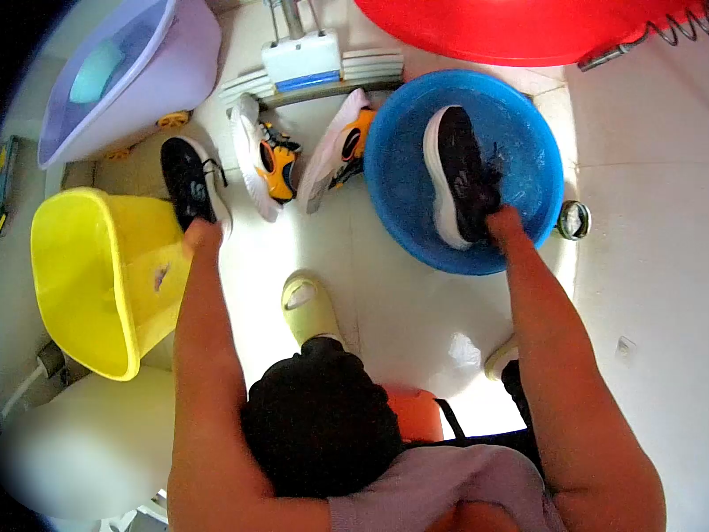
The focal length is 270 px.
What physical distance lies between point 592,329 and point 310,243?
72.1 centimetres

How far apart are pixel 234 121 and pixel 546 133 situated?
0.594 metres

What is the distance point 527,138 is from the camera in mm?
415

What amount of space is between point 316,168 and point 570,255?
0.651 m

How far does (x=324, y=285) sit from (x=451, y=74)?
0.511 m

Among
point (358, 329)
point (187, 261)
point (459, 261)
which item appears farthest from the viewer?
point (358, 329)

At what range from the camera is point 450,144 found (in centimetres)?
44.1

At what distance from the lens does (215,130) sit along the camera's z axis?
1.683 ft

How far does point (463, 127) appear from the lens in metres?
0.436

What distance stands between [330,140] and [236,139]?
0.576ft

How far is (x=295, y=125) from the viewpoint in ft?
1.697

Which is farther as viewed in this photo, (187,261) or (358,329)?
(358,329)

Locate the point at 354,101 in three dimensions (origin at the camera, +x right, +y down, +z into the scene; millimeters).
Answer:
(-10, -298, 434)

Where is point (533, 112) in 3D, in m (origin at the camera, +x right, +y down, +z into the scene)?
(0.342, -0.316, 0.396)

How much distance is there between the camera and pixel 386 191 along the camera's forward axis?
0.450 metres

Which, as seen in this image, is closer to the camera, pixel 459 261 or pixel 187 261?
pixel 187 261

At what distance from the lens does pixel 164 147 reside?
0.470 m

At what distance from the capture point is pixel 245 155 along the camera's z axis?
44.3 centimetres

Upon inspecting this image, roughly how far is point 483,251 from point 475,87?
0.338 meters

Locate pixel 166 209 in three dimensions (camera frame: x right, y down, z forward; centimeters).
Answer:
(-37.5, -11.4, 44.0)

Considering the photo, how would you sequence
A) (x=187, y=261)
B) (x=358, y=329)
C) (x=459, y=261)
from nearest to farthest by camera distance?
(x=187, y=261) < (x=459, y=261) < (x=358, y=329)

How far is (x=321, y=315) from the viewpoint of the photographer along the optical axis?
1.860 feet
